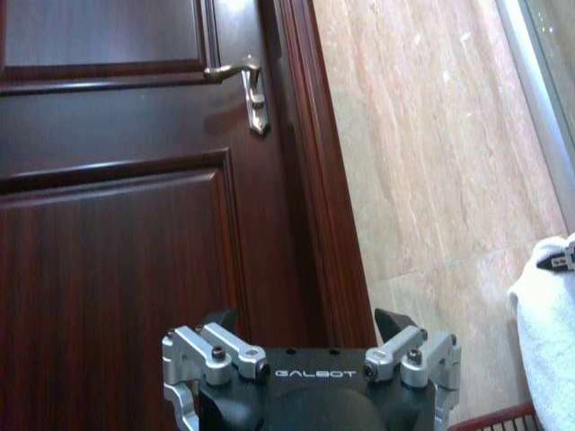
- Does the gap between the lens and the spot at pixel (337, 308) exceed 300 mm? Answer yes or no.
- yes
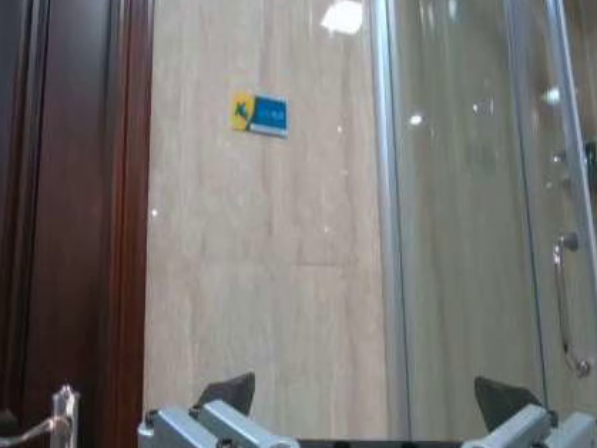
- Does the gap between the lens and the spot at pixel (465, 247) exceed 2000 mm? Answer yes or no.
- no
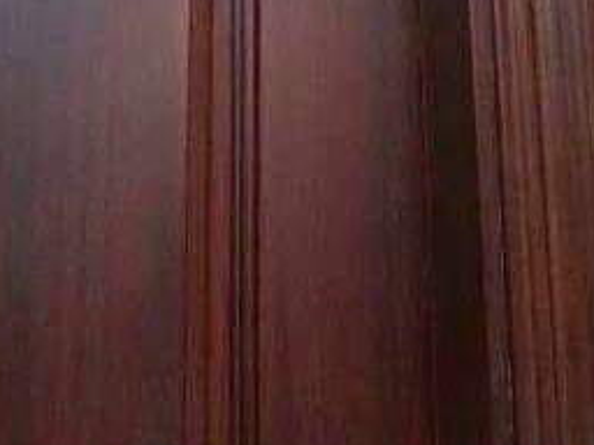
- Does the gap between the lens and the spot at pixel (374, 413) exceed 870 mm? Answer yes or no.
- no
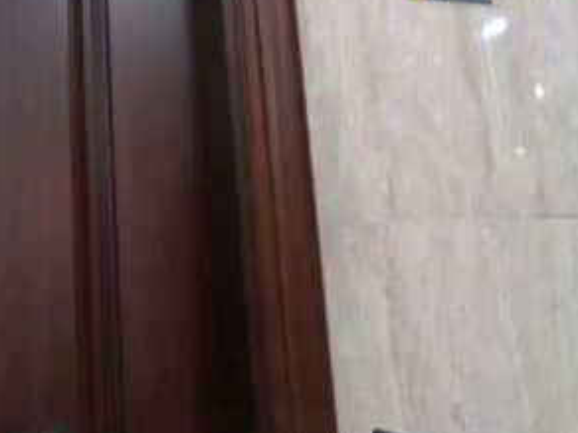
- Does the gap between the lens and the spot at pixel (505, 117) exceed 630 mm? Answer yes or no.
- yes
